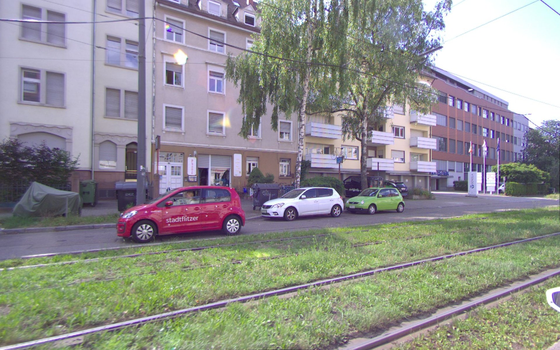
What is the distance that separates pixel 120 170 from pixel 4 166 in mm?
7114

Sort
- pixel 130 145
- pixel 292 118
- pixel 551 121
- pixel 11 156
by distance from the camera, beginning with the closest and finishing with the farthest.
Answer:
1. pixel 11 156
2. pixel 130 145
3. pixel 292 118
4. pixel 551 121

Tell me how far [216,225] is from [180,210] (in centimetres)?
111

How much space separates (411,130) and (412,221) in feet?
97.2

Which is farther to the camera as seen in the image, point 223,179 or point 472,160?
point 472,160

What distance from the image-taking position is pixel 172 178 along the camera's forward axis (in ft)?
71.3

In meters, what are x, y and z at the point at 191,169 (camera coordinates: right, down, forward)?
(-7.01, -0.56, 22.14)

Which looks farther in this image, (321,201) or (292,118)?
(292,118)

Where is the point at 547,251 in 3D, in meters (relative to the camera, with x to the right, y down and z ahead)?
(5.47, 1.48, 5.93)

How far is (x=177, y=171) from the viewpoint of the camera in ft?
78.4

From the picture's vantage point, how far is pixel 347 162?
30389 millimetres

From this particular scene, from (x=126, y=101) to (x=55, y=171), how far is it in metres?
8.22

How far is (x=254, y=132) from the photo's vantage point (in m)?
25.4

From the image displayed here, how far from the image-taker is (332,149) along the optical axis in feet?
96.6

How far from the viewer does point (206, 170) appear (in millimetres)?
23050

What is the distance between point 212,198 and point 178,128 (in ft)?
44.9

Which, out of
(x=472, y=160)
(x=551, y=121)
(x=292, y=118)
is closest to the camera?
(x=292, y=118)

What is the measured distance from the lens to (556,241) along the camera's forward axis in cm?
683

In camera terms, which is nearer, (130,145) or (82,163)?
(82,163)

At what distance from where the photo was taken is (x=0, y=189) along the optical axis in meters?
12.5

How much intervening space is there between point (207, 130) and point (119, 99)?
635 centimetres

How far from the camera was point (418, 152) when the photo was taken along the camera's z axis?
37817 mm

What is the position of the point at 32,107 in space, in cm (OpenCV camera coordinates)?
(-1413, -378, 1623)
